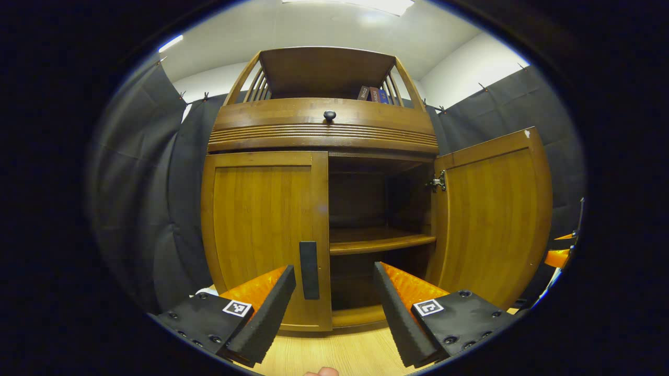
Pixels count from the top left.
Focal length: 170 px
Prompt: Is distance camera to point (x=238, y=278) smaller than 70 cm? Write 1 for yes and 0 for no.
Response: 1

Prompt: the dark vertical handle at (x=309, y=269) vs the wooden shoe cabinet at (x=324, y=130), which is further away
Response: The wooden shoe cabinet.

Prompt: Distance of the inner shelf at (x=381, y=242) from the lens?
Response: 34.7 cm.

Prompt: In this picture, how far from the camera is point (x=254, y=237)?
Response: 30.5 cm.

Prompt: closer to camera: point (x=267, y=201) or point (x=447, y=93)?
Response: Point (x=267, y=201).

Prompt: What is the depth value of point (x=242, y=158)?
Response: 31.1 cm.

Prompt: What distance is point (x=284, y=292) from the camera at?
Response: 10.6 cm.

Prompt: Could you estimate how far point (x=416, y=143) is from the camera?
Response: 35.3 cm.

